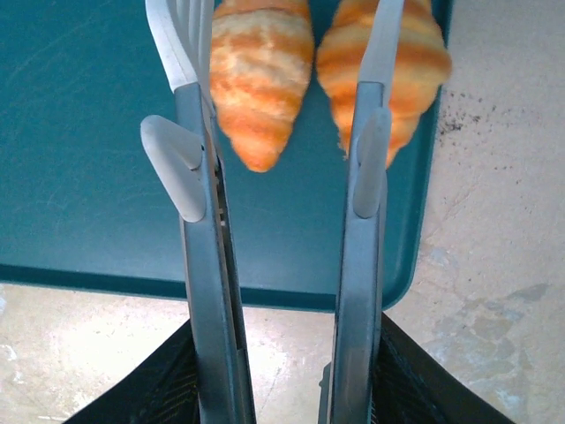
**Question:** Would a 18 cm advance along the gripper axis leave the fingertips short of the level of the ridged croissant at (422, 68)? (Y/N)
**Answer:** N

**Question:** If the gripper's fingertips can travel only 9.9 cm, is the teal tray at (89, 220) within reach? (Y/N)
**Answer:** N

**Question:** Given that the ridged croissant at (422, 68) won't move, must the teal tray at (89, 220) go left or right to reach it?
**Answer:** right

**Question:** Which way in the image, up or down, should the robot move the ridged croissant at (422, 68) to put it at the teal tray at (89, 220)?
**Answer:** down

